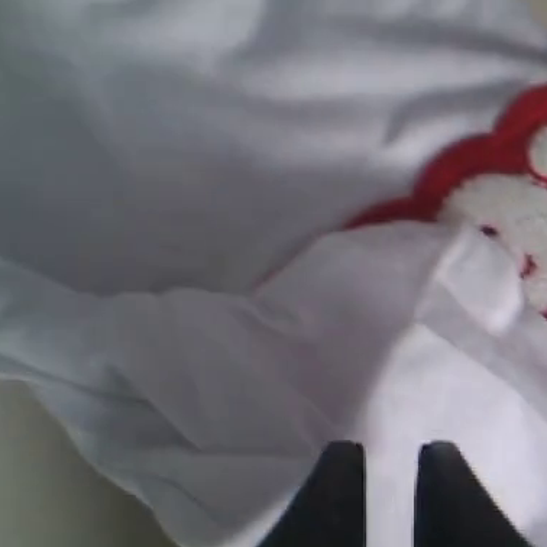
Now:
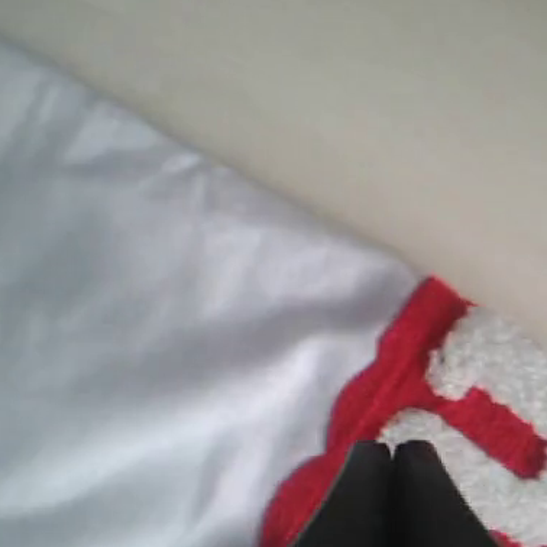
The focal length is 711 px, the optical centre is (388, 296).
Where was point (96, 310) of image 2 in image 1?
[433, 90]
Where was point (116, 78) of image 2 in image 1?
out of view
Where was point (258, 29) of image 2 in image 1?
out of view
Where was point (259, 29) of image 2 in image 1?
out of view
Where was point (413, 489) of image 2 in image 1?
on the gripper
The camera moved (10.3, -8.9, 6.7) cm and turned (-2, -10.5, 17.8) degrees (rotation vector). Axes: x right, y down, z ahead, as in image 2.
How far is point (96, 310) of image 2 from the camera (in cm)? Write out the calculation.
Match in image 1: (433, 90)
Lens distortion: small
Corrected for the turn = (433, 90) rotated by (2, 10.5, -17.8) degrees = (494, 34)
Shift in x = 494 - 96 = 398 px
Pixels from centre = 494 - 388 = 106 px
Depth = (focal length · move right - pixels from centre · move ahead) / shift = (711 · 10.3 - 106 · 6.7) / 398 = (7323.3 - 710.2) / 398 = 6613.1 / 398 = 16.6 cm
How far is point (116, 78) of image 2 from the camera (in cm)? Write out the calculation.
Match in image 1: out of view, so can't triangulate
Depth ≈ 17.4 cm
